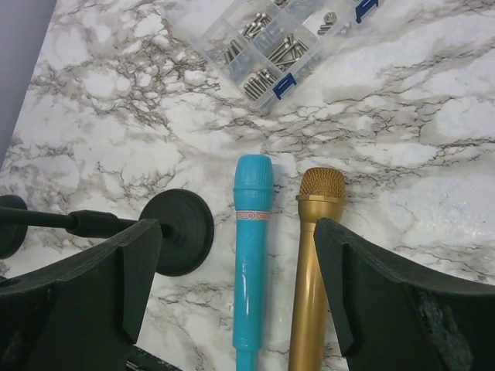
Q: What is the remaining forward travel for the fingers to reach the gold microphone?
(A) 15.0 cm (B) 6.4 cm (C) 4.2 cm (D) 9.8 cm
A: (D) 9.8 cm
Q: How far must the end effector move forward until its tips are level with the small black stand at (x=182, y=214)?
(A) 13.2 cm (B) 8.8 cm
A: (A) 13.2 cm
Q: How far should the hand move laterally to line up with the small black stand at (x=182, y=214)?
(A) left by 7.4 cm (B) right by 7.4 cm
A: (A) left by 7.4 cm
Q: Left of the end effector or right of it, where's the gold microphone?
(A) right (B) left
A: (A) right
